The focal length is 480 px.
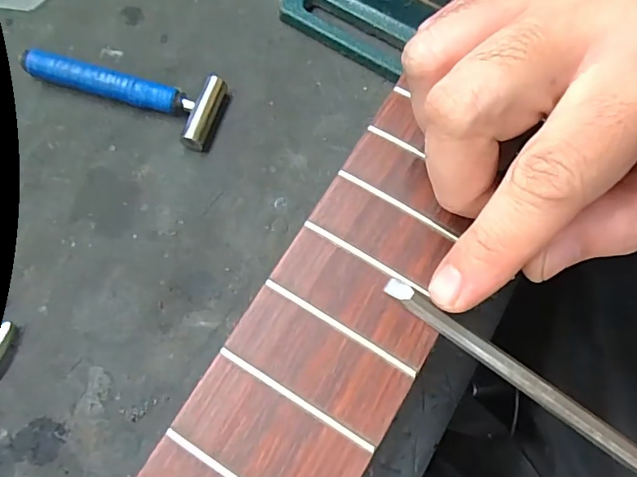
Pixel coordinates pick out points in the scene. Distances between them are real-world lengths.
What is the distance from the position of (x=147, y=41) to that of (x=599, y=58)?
24.0cm

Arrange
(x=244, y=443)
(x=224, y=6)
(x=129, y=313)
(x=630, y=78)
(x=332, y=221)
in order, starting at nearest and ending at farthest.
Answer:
(x=630, y=78), (x=244, y=443), (x=332, y=221), (x=129, y=313), (x=224, y=6)

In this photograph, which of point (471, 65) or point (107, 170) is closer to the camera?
point (471, 65)

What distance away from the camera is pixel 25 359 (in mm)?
220

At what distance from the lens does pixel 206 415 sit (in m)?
0.15

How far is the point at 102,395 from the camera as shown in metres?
0.21

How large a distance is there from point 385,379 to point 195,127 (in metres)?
0.16

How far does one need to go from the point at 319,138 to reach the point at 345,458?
0.17 meters

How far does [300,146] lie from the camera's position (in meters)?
0.26

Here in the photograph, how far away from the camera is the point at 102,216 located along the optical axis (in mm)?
244

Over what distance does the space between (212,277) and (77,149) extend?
0.10 metres

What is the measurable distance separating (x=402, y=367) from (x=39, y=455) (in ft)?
0.54

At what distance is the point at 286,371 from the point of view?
0.507 feet

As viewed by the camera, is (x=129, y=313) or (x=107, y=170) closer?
(x=129, y=313)

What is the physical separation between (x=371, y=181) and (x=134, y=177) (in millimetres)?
137

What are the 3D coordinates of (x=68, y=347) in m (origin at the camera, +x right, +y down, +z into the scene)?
(-0.116, 0.050, 0.222)

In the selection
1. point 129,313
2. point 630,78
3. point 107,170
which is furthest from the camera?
point 107,170

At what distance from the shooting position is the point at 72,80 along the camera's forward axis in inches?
10.10

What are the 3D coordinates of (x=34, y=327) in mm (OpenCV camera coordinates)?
(-133, 42, 225)

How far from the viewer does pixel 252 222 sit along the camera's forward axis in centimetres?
24.5

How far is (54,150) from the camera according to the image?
255 mm

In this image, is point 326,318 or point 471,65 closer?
point 471,65

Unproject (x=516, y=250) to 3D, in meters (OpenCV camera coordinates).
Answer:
(0.057, 0.003, 0.139)
